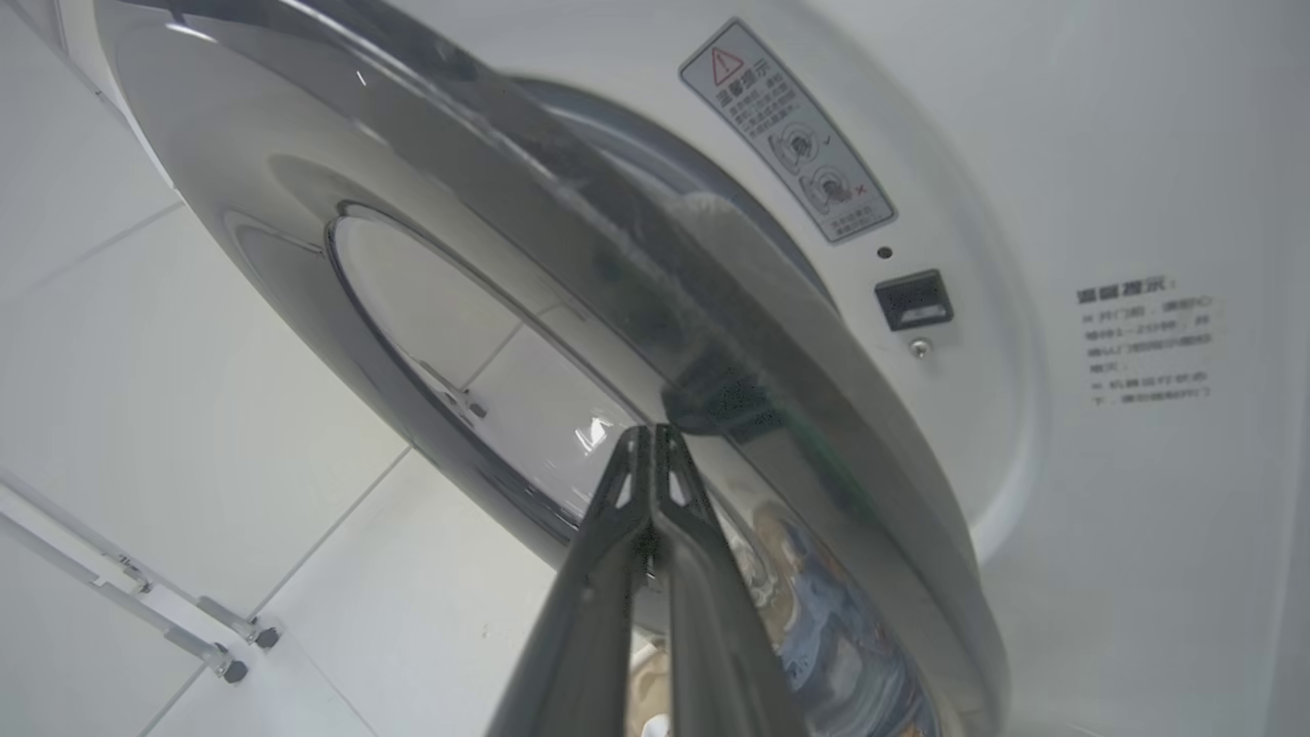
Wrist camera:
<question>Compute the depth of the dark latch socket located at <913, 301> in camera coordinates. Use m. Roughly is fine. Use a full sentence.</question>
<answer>Along the camera's viewing axis, the dark latch socket located at <913, 301> is 0.18 meters out.</answer>
